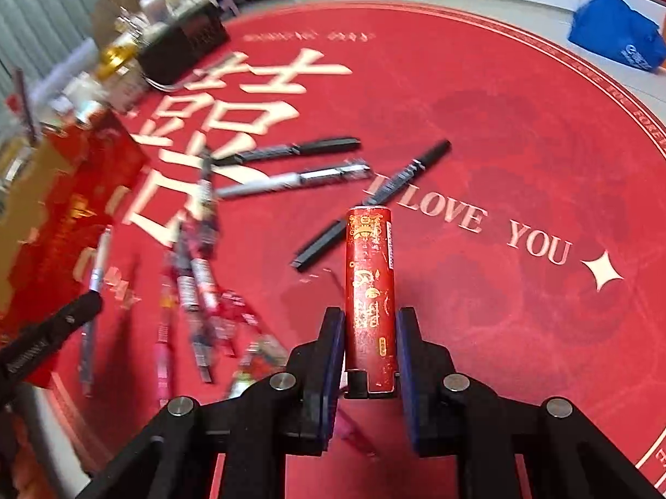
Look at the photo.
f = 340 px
The span of the red cylinder from edge to edge is 1.8cm.
The distance from the camera to the long black pen seen at column 307, row 255 is 20.9cm.
